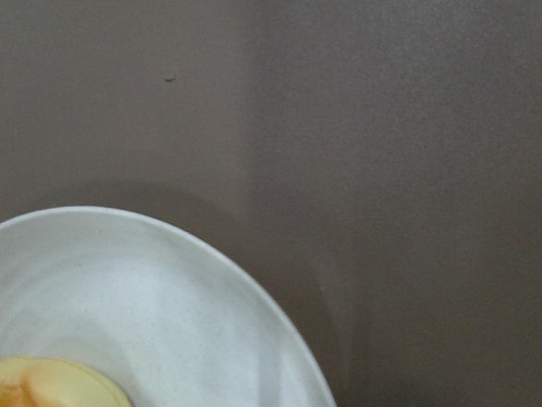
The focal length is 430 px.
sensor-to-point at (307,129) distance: 161 mm
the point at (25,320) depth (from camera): 188 mm
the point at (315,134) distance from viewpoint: 161 mm
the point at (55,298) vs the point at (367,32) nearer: The point at (367,32)
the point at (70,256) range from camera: 178 mm
